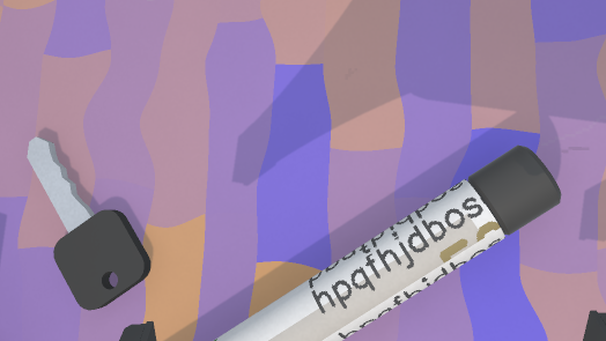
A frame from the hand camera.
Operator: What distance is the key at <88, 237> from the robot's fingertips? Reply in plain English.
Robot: Distance is 7.3 cm.
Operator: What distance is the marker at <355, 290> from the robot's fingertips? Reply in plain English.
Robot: Distance is 1.5 cm.
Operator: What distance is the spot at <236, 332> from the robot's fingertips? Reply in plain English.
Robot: Distance is 3.4 cm.
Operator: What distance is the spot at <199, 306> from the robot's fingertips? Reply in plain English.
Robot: Distance is 5.0 cm.
